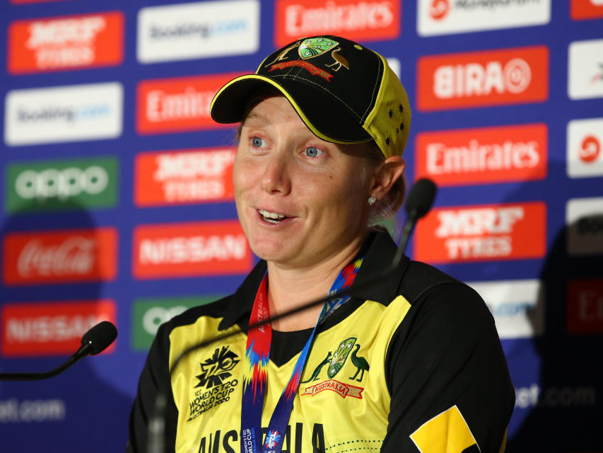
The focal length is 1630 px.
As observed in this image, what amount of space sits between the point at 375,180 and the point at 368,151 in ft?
0.28

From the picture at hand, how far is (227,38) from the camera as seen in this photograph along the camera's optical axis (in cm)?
486

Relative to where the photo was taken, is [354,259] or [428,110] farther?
[428,110]

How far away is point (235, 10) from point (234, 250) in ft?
2.38

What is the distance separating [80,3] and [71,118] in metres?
0.38

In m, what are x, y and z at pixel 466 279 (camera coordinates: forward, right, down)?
(4.22, 0.43, 0.14)

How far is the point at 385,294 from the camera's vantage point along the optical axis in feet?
8.78

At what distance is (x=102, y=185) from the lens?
5.04m

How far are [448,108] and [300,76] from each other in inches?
66.4

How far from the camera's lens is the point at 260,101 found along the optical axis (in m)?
2.83

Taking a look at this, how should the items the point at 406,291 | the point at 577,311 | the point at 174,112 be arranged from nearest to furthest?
the point at 406,291 < the point at 577,311 < the point at 174,112

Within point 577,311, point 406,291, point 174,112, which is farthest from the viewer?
point 174,112

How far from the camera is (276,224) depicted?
272cm

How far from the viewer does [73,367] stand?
495 centimetres

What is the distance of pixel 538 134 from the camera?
4.14 m

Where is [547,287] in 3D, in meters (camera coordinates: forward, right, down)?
(4.05, 0.61, 0.15)

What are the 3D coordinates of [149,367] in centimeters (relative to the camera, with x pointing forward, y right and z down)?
(308, -29, 27)

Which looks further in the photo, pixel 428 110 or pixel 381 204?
pixel 428 110

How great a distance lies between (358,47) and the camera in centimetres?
287

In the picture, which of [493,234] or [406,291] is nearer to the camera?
[406,291]

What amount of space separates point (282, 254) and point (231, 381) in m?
0.25

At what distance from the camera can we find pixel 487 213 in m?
4.20

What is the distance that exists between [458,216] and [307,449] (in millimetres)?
1861
